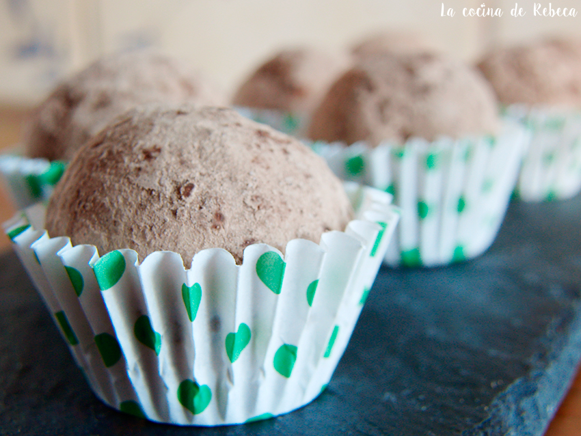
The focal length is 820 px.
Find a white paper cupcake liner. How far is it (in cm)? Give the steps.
Location: (438, 190)
Edges: (313, 149), (510, 196)
Size in the image = √((510 − 313)² + (196 − 149)²) = 203 px
Real size ≈ 3.6 cm
Distance = focal length × real size ÷ size in the image = 820 × 3.6 ÷ 203 = 14.5 cm
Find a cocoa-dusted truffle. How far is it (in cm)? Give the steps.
Location: (193, 185)
Edges: (56, 187), (341, 185)
Size in the image = √((341 − 56)² + (187 − 185)²) = 285 px
Real size ≈ 3.6 cm
Distance = focal length × real size ÷ size in the image = 820 × 3.6 ÷ 285 = 10.4 cm
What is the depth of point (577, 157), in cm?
19.0
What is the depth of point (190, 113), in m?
0.111
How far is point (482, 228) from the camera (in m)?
0.155
